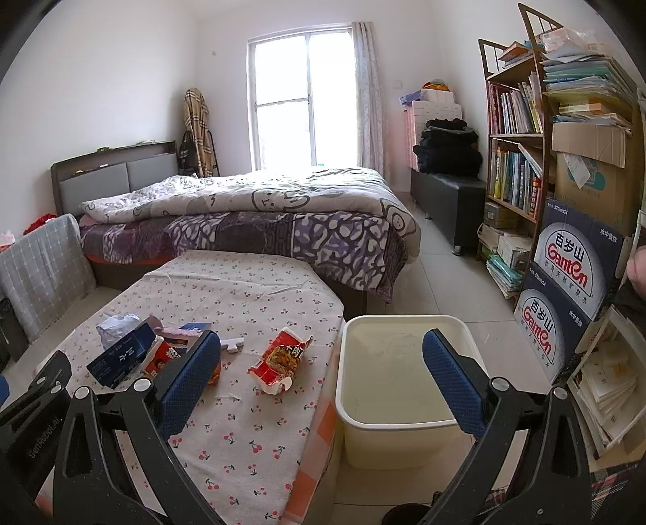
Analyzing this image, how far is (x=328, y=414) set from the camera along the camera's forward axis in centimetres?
27.9

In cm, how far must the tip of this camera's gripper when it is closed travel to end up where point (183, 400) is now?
8.0

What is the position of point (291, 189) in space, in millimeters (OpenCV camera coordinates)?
(-113, -264, 848)

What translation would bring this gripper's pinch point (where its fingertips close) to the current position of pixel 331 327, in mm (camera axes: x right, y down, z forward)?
(12, 71, 286)

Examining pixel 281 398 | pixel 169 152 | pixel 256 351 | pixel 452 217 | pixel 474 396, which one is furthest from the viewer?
pixel 169 152

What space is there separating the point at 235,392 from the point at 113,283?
1329mm

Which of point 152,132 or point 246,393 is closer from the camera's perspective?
point 246,393

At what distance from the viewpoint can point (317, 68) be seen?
2150 mm

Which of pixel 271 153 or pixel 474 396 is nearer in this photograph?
pixel 474 396

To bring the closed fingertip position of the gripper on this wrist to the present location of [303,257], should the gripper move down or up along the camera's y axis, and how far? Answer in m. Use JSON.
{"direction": "up", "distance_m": 0.057}

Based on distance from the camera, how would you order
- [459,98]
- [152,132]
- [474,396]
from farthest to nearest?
1. [152,132]
2. [459,98]
3. [474,396]

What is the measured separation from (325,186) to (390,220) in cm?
26.8

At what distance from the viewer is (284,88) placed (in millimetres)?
2318

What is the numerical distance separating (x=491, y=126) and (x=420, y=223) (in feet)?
3.26

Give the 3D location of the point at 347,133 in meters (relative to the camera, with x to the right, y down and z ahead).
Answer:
(0.257, -1.426, 2.436)

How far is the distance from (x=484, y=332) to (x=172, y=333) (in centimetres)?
88.6

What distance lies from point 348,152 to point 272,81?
50.06 inches

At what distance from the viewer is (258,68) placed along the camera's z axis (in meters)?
2.23

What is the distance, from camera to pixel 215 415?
10.25 inches

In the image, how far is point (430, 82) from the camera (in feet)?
5.61

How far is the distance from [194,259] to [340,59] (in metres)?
2.68

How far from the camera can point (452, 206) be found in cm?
119.7

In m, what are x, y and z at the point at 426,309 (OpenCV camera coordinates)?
(0.384, 0.169, 0.859)

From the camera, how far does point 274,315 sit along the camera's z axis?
46.0 centimetres

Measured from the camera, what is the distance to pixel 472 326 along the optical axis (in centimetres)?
74.2

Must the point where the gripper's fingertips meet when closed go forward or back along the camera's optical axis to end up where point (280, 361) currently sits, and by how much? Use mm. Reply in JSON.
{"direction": "forward", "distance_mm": 175}

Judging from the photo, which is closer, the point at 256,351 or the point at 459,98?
the point at 256,351
